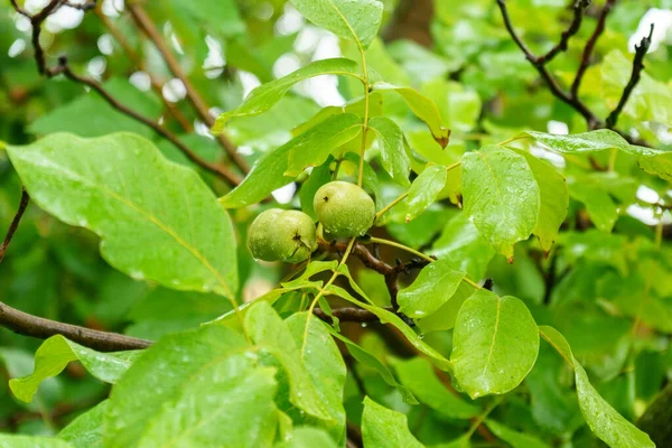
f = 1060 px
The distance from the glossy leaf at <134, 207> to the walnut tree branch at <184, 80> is 70.4 centimeters.
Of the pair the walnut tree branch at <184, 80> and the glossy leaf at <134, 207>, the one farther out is the walnut tree branch.
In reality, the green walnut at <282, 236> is 4.0 centimeters wide.
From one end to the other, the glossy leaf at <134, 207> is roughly 12.1 centimeters.
